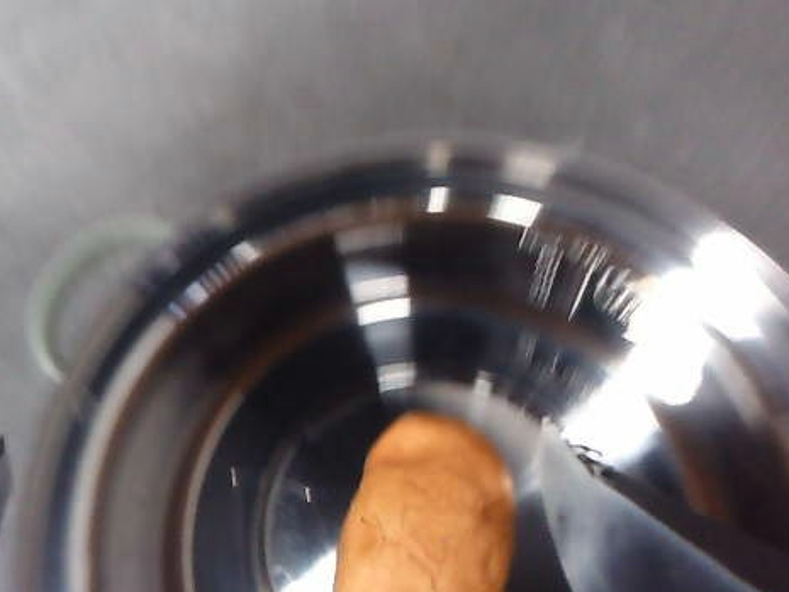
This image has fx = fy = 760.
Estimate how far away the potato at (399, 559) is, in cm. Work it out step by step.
True span ≈ 5.2 cm
Opposite edges: (338, 547), (506, 581)
Span in pixels = sqrt((506 - 338)^2 + (581 - 547)^2) = 171 px
Depth = focal length * true span / span in pixels = 760 * 5.2 / 171 = 23.1 cm
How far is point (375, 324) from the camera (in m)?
0.307
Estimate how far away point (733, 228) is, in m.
0.363
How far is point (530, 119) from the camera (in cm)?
40.8
